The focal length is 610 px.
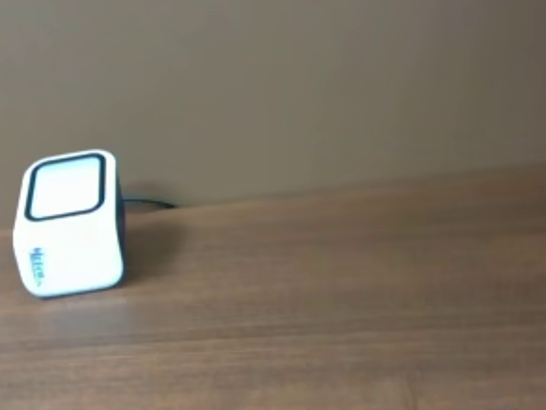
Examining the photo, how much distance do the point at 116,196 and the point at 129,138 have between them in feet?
0.359

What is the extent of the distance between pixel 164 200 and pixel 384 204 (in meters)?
0.225

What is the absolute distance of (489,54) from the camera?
23.16 inches

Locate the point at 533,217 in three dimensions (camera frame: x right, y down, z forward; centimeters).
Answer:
(21.4, 1.1, 54.1)

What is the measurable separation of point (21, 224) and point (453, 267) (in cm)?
35.0

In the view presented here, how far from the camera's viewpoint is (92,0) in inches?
21.61

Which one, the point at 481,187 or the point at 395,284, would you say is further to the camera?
the point at 481,187

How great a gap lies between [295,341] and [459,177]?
0.296 meters

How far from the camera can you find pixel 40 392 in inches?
15.29

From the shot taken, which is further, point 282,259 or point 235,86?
point 235,86

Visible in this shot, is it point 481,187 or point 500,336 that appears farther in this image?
point 481,187

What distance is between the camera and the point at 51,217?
49.3 centimetres

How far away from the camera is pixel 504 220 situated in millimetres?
540

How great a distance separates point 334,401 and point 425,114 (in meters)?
0.339

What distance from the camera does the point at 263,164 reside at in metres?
0.626

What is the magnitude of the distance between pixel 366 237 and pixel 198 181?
191 millimetres

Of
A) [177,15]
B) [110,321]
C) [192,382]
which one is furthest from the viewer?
[177,15]

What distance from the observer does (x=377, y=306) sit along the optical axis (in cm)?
44.3

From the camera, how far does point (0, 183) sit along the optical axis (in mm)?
625

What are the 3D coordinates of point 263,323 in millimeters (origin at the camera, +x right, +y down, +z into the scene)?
(-8, 85, 438)

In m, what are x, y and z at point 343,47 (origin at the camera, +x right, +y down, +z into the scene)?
(0.063, -0.145, 0.579)

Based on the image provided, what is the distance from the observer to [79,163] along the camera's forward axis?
54.7 cm

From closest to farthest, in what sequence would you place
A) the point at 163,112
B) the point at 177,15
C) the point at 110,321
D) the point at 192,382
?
the point at 192,382 → the point at 110,321 → the point at 177,15 → the point at 163,112
